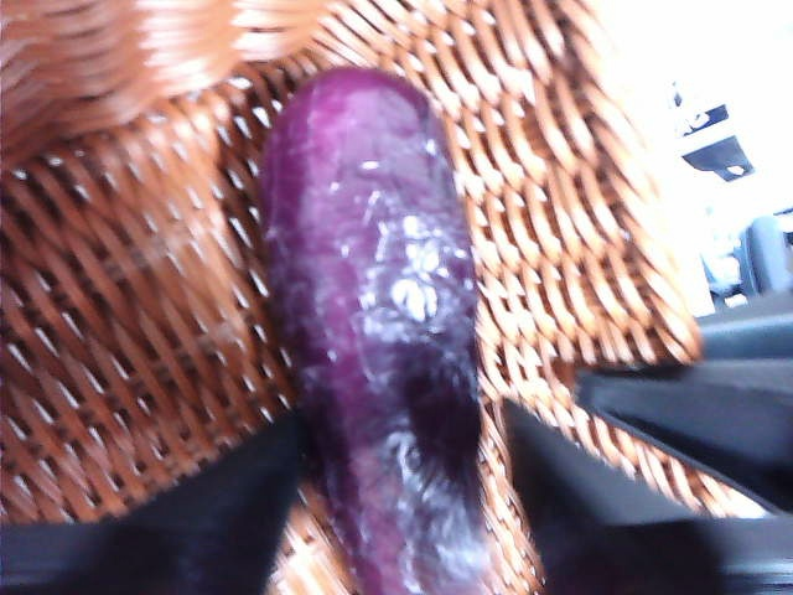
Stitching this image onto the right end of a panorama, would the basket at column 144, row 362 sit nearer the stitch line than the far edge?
yes
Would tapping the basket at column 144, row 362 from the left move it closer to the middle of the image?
yes
